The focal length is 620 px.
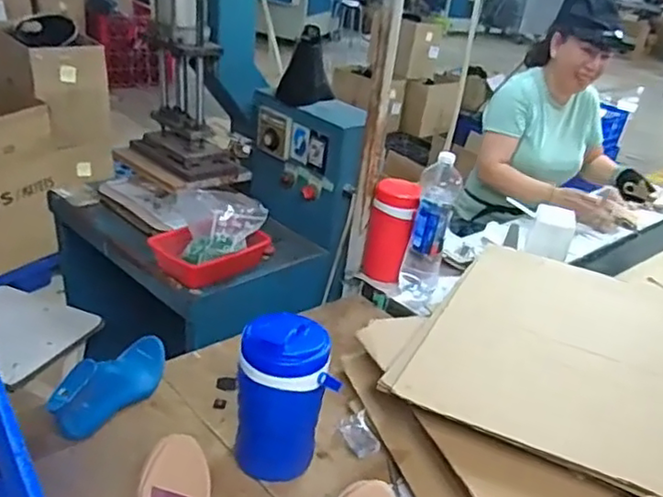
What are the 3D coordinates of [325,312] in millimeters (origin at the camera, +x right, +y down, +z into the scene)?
(-11, 146, 1362)

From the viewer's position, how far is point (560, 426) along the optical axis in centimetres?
92.3

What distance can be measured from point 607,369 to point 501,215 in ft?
3.081

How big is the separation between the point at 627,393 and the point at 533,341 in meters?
0.189

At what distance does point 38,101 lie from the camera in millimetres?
2584

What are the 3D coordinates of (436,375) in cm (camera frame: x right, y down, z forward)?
(17.4, 21.0, 98.7)

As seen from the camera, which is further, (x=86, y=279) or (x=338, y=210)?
(x=86, y=279)

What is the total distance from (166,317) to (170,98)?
0.512 metres

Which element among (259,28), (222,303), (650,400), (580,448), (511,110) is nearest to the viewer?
(580,448)

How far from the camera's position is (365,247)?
146.1 centimetres

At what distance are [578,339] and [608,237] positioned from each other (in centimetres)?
80.8

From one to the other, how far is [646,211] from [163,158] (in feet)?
5.300

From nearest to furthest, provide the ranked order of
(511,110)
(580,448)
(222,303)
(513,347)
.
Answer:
(580,448), (513,347), (222,303), (511,110)

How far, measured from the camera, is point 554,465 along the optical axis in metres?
0.873

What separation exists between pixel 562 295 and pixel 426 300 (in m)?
0.291

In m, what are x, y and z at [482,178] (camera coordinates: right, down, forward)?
(0.488, -0.215, 2.002)

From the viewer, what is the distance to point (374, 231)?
4.709 ft

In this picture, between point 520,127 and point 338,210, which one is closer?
point 338,210

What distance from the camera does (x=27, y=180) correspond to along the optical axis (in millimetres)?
2567

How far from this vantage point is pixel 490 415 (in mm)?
919

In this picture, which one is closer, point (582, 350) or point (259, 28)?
point (582, 350)

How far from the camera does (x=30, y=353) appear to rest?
139.9 centimetres

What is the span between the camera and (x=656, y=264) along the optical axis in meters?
1.782
